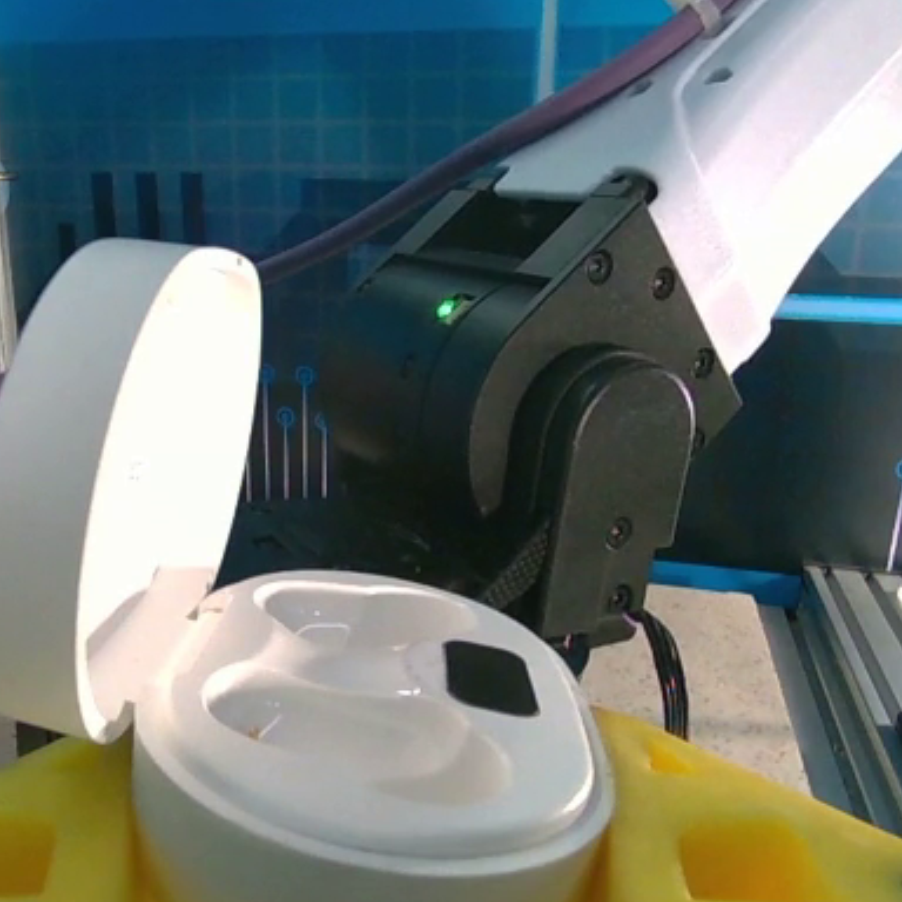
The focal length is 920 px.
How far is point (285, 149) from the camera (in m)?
0.747
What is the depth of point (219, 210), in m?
0.778
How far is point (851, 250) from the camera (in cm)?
65.5
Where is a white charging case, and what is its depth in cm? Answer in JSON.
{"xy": [369, 783], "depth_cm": 7.3}
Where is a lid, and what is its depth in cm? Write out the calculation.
Pixel: (111, 480)
Endpoints: (55, 732), (159, 245)
Apparent size = √((159 − 55)² + (732 − 245)²) = 498 px
True size ≈ 4.5 cm
Depth = focal length × true size / apparent size = 920 × 4.5 / 498 = 8.3 cm
